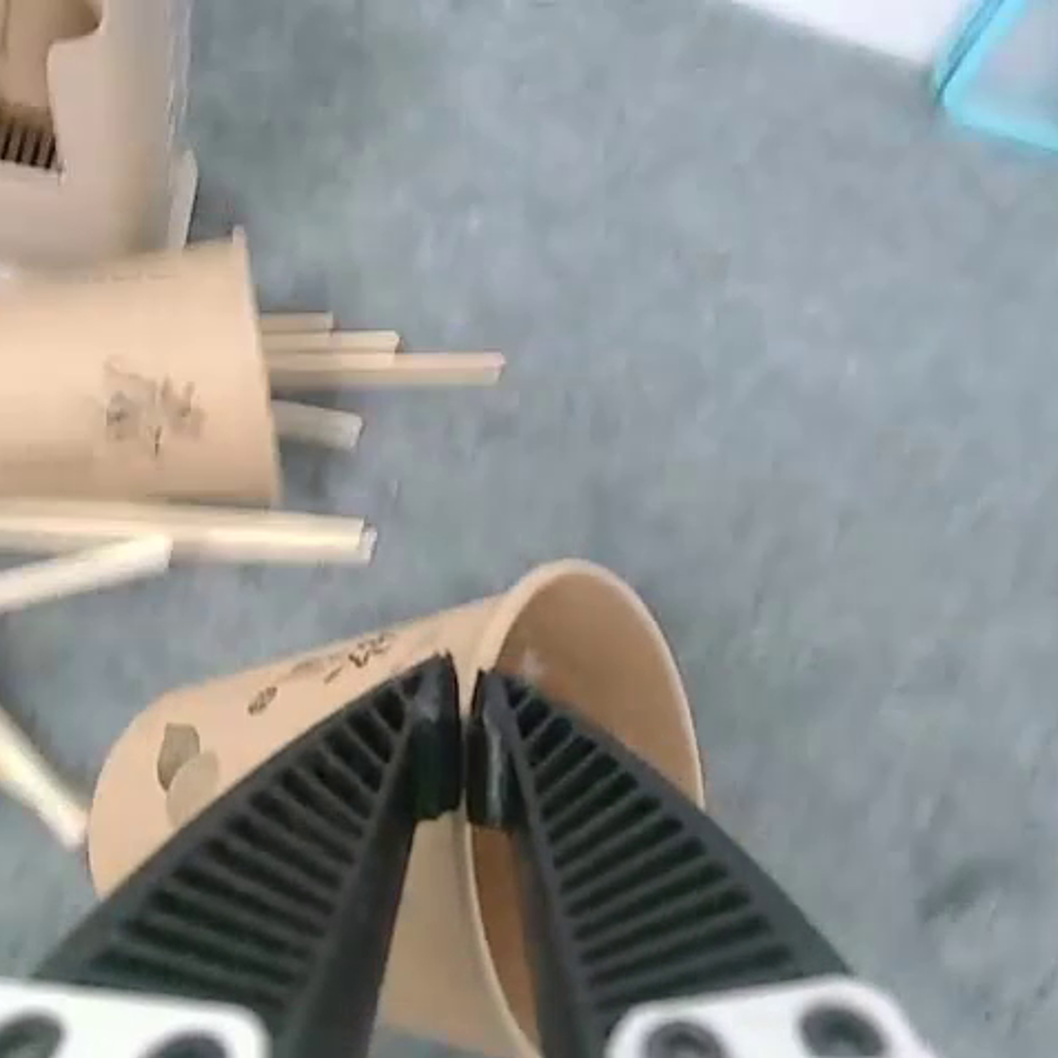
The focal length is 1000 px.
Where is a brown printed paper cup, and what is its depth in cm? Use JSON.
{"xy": [112, 382], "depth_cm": 25.8}
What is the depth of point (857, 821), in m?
0.34
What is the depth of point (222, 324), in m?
0.26
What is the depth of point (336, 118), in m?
0.40
